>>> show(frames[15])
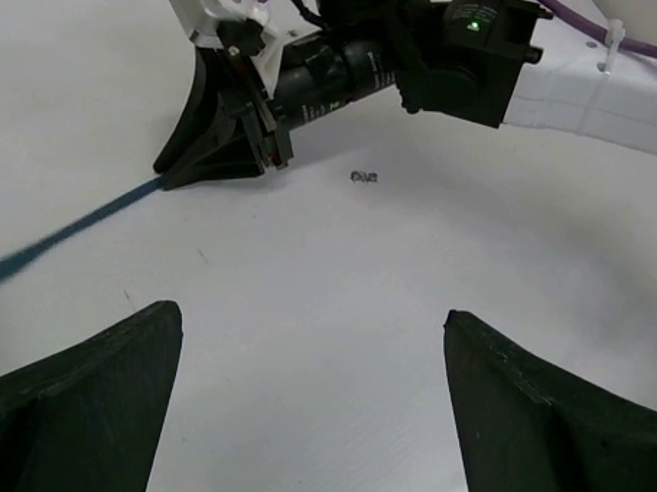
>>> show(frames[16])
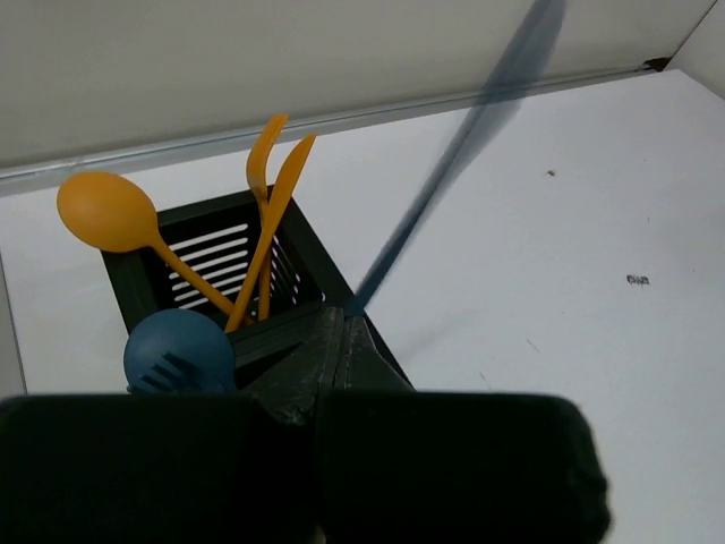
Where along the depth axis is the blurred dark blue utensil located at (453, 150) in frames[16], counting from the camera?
around 54.6 cm
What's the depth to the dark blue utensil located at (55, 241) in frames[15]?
around 39.6 cm
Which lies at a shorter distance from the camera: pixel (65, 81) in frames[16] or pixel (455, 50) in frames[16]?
pixel (65, 81) in frames[16]
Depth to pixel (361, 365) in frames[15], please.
around 44.9 cm
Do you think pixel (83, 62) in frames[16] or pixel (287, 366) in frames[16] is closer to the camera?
pixel (287, 366) in frames[16]
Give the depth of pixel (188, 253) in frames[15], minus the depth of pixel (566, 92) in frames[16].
-27.1 cm
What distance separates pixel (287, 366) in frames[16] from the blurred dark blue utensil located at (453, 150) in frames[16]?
around 49.8 cm
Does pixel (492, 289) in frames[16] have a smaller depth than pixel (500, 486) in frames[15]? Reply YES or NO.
NO
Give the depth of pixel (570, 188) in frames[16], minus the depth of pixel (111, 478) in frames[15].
44.3 cm
